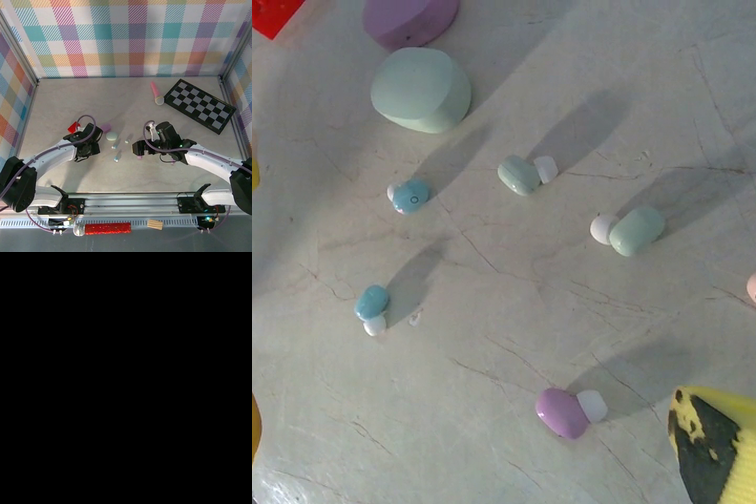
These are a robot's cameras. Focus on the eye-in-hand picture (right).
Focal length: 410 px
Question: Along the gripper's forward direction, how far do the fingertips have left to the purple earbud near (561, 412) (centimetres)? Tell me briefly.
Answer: 5.0 cm more.

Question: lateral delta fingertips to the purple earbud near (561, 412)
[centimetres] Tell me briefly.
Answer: About 4.0 cm right, I think.

